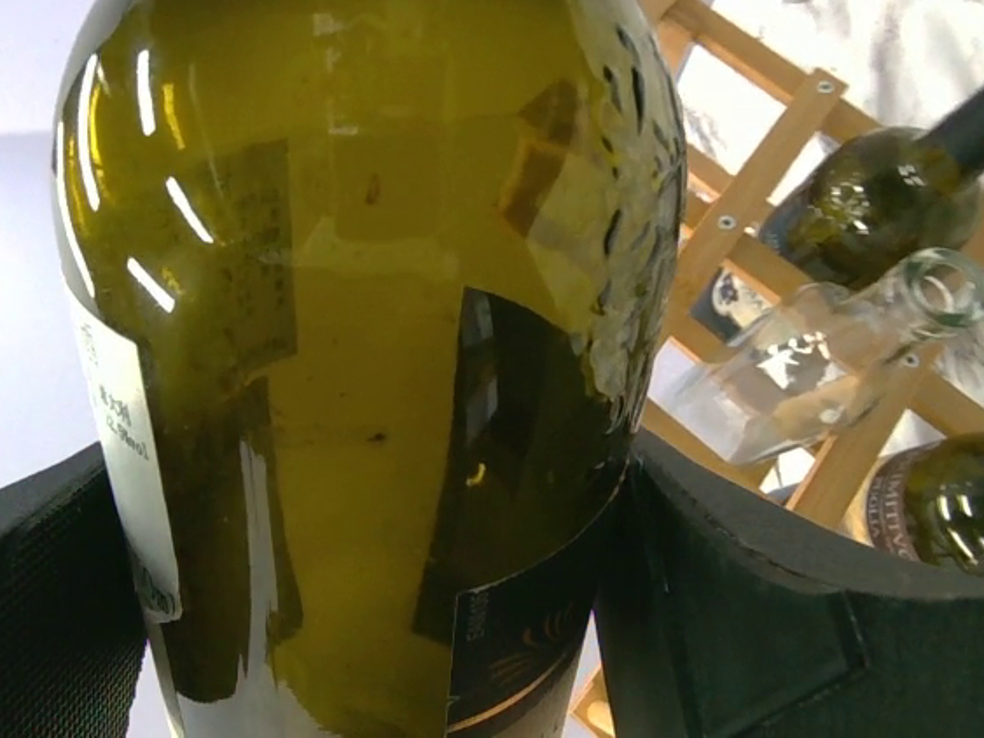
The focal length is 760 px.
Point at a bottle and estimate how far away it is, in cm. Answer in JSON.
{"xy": [369, 156], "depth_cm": 6.2}
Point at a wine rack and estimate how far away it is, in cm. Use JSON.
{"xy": [726, 196], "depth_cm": 37.7}
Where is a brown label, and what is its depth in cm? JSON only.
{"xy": [885, 515], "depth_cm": 32.6}
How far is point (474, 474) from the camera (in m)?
0.074
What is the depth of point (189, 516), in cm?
7.9
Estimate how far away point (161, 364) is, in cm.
7.0
